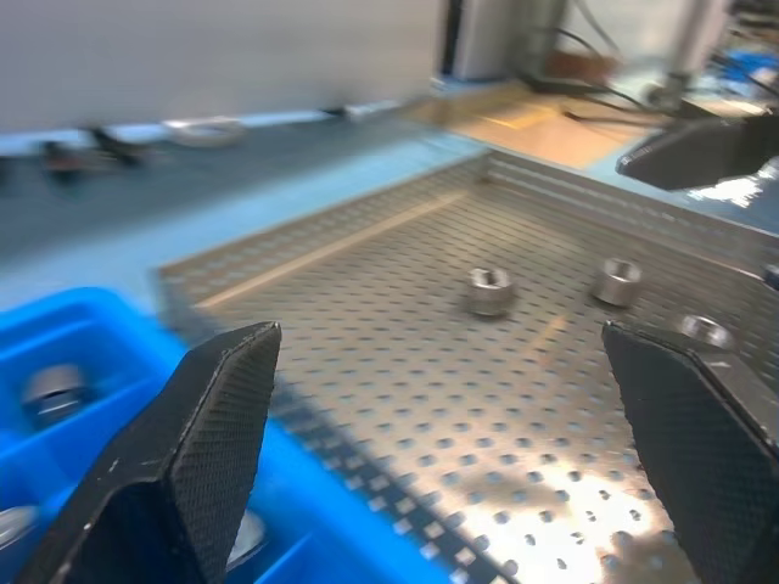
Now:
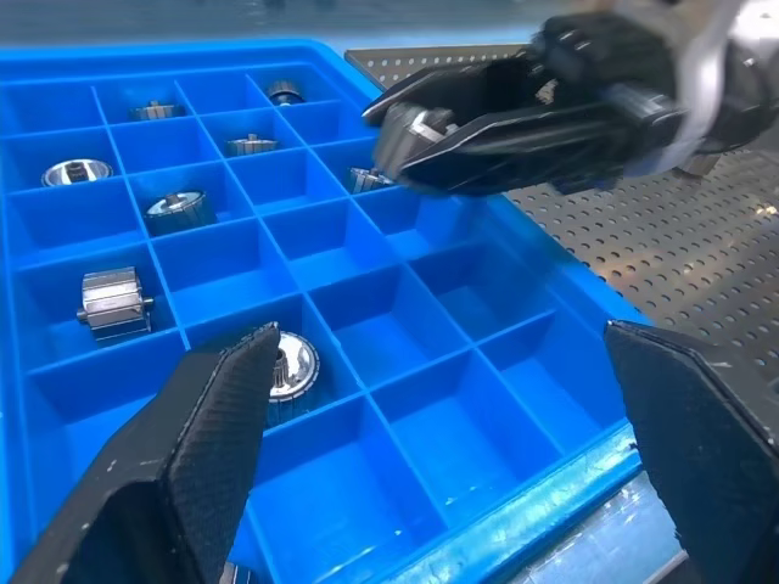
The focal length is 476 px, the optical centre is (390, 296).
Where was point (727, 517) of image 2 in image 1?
on the gripper
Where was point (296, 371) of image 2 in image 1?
out of view
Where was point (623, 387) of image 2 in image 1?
on the gripper
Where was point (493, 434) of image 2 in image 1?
out of view
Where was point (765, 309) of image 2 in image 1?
out of view
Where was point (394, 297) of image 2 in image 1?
out of view
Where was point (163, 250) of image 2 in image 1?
out of view
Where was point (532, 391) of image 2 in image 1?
out of view
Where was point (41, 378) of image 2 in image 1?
out of view
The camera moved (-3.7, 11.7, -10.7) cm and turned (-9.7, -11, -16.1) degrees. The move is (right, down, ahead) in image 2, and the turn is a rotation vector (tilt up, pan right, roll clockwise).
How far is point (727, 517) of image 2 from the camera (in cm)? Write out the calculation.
Same point in image 1: it moves with the camera, so can't triangulate
Depth ≈ 6.7 cm
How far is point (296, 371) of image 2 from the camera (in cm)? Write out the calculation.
Same point in image 1: out of view, so can't triangulate
Depth ≈ 19.7 cm
